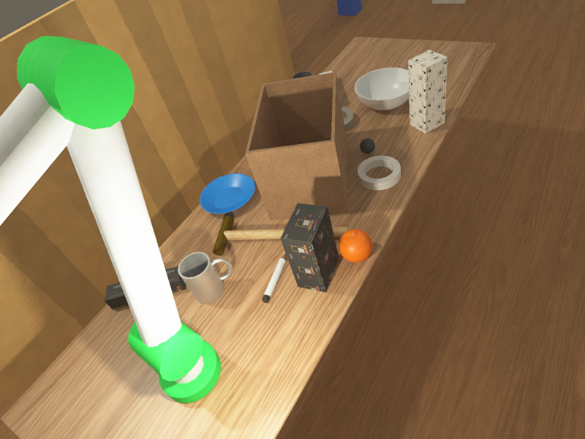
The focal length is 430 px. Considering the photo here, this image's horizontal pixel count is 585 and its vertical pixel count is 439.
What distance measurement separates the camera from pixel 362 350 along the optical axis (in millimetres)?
1551

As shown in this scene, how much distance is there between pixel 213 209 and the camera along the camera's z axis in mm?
1162

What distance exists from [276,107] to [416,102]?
0.386m

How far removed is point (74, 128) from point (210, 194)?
2.361 feet

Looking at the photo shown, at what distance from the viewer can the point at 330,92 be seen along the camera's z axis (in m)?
1.147

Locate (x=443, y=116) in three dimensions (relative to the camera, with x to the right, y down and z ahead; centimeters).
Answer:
(42.5, -28.9, 120.1)

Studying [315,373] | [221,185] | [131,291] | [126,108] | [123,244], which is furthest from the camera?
[221,185]

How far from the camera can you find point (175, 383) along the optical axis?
0.808 meters

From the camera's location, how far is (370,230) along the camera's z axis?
1007 mm

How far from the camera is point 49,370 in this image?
36.74 inches

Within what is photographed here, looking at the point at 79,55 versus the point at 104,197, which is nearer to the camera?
the point at 79,55

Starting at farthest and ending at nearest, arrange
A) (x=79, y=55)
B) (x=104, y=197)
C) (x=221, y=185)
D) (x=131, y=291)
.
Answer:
(x=221, y=185)
(x=131, y=291)
(x=104, y=197)
(x=79, y=55)

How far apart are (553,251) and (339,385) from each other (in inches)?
38.64

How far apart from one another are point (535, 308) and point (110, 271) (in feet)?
4.884

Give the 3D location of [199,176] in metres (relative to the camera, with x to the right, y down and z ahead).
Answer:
(-0.367, -0.169, 1.680)

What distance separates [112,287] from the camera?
3.308 feet

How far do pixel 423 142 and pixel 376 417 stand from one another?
88.5cm

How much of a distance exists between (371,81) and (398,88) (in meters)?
0.090

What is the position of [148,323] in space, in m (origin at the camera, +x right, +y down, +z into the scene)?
(-0.229, 0.165, 0.680)

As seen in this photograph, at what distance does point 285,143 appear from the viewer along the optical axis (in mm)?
1282

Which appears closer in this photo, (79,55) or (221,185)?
(79,55)

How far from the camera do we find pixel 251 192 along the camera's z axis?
116.2 cm

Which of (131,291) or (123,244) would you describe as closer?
(123,244)
